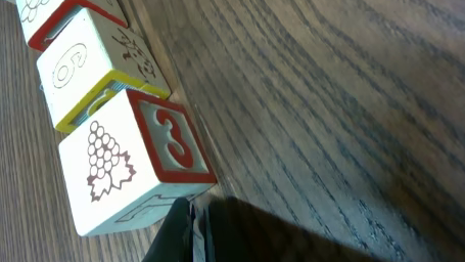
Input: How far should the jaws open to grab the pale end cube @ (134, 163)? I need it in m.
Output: 0.042
